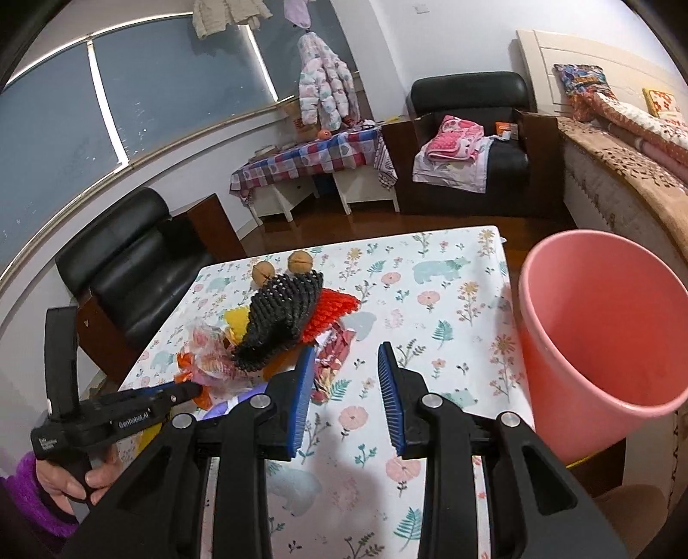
The spot at (273, 448) lies at roughly 61 mm from the camera.
In this photo, of the spot at (182, 125) and the spot at (437, 412), the one closer to the camera is the spot at (437, 412).
Relative to the camera, the spot at (342, 468) sits at a depth of 155 mm.
